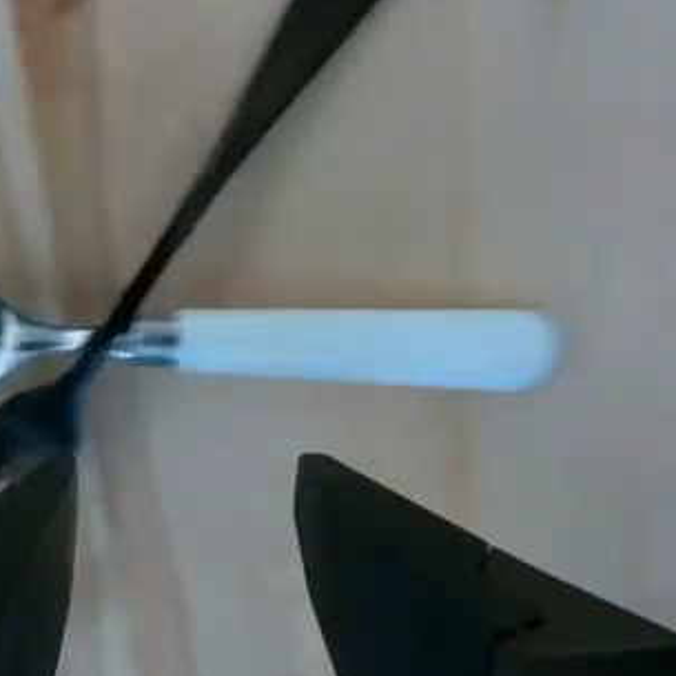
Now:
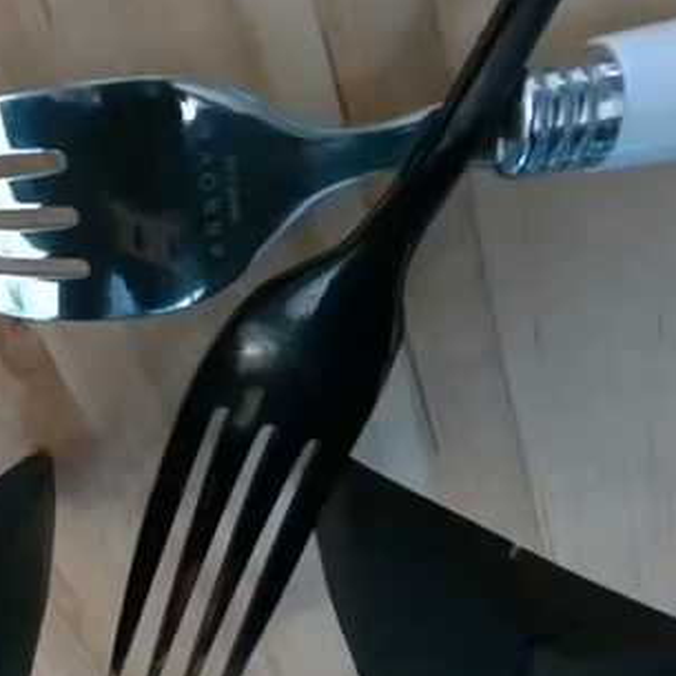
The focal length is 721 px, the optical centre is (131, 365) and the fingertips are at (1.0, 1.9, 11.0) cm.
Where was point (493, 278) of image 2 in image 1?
[134, 417]
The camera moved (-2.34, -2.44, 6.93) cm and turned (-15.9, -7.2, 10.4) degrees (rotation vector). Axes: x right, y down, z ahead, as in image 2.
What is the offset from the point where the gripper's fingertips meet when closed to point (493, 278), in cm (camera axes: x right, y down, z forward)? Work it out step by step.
Match in image 1: (134, 417)
Lens distortion: small
With the camera's turn undone = (134, 417) rotated by (15.9, 7.2, -10.4) degrees = (217, 205)
Shift in x = 217 - 493 = -276 px
Pixels from centre = 217 - 131 = 86 px
Depth = (focal length * move right - pixels from centre * move ahead) / shift = (721 * (-2.34) - 86 * 6.93) / (-276) = (-1687.14 - 595.98) / (-276) = -2283.12 / (-276) = 8.3 cm
Right of the camera = (x - centre x) * depth / focal length = (493 - 131) * 8.3 / 721 = 4.2 cm
Down from the camera = (y - centre y) * depth / focal length = (278 - 365) * 8.3 / 721 = -1.0 cm
From the fingertips = (right, down, depth) - fingertips = (4.2, -1.0, 8.3) - (1.0, 1.9, 11.0) = (3.2, -2.9, -2.7) cm
Would the fingertips close on that exact spot? no
